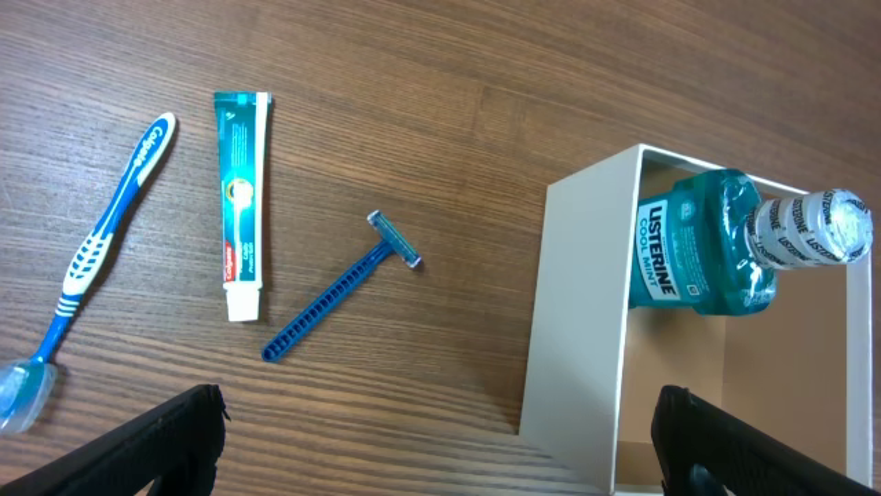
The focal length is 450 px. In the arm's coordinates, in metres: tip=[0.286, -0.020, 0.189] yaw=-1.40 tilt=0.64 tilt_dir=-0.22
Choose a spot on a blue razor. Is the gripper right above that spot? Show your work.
Blue razor: pixel (393, 245)
Going straight down, the gripper lands at: (353, 340)
Offset right in the image ≈ 0.022 m
Offset up in the image ≈ 0.061 m
Image right, in the arm's axes = (cos(yaw), sin(yaw)) = (cos(-1.40), sin(-1.40)) = (0.170, -0.985)
Image up, in the arm's axes = (-sin(yaw), cos(yaw)) = (0.985, 0.170)
Move = offset right × image right + offset up × image up = 0.022 × (0.170, -0.985) + 0.061 × (0.985, 0.170) = (0.064, -0.011) m
Goal = tip + move = (0.286, -0.020) + (0.064, -0.011) = (0.350, -0.031) m
Length of the move = √(0.064² + (-0.011)²) = 0.065 m
Lined up (within 0.02 m)? 0.065 ≥ 0.02, so no
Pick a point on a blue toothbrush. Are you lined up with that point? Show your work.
Blue toothbrush: pixel (25, 374)
Going straight down, the gripper lands at: (353, 340)
Offset right in the image ≈ -0.168 m
Offset up in the image ≈ -0.014 m
Image right, in the arm's axes = (cos(yaw), sin(yaw)) = (cos(-1.40), sin(-1.40)) = (0.170, -0.985)
Image up, in the arm's axes = (-sin(yaw), cos(yaw)) = (0.985, 0.170)
Move = offset right × image right + offset up × image up = -0.168 × (0.170, -0.985) + (-0.014) × (0.985, 0.170) = (-0.042, 0.163) m
Goal = tip + move = (0.286, -0.020) + (-0.042, 0.163) = (0.244, 0.143) m
Length of the move = √((-0.042)² + 0.163²) = 0.168 m
Lined up (within 0.02 m)? 0.168 ≥ 0.02, so no
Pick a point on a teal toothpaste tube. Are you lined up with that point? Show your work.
Teal toothpaste tube: pixel (240, 105)
Going straight down, the gripper lands at: (353, 340)
Offset right in the image ≈ -0.076 m
Offset up in the image ≈ 0.146 m
Image right, in the arm's axes = (cos(yaw), sin(yaw)) = (cos(-1.40), sin(-1.40)) = (0.170, -0.985)
Image up, in the arm's axes = (-sin(yaw), cos(yaw)) = (0.985, 0.170)
Move = offset right × image right + offset up × image up = -0.076 × (0.170, -0.985) + 0.146 × (0.985, 0.170) = (0.131, 0.100) m
Goal = tip + move = (0.286, -0.020) + (0.131, 0.100) = (0.417, 0.080) m
Length of the move = √(0.131² + 0.100²) = 0.165 m
Lined up (within 0.02 m)? 0.165 ≥ 0.02, so no
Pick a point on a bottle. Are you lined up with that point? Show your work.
Bottle: pixel (717, 236)
Going straight down, the gripper lands at: (353, 340)
Offset right in the image ≈ 0.163 m
Offset up in the image ≈ 0.057 m
Image right, in the arm's axes = (cos(yaw), sin(yaw)) = (cos(-1.40), sin(-1.40)) = (0.170, -0.985)
Image up, in the arm's axes = (-sin(yaw), cos(yaw)) = (0.985, 0.170)
Move = offset right × image right + offset up × image up = 0.163 × (0.170, -0.985) + 0.057 × (0.985, 0.170) = (0.084, -0.151) m
Goal = tip + move = (0.286, -0.020) + (0.084, -0.151) = (0.370, -0.171) m
Length of the move = √(0.084² + (-0.151)²) = 0.173 m
Lined up (within 0.02 m)? 0.173 ≥ 0.02, so no
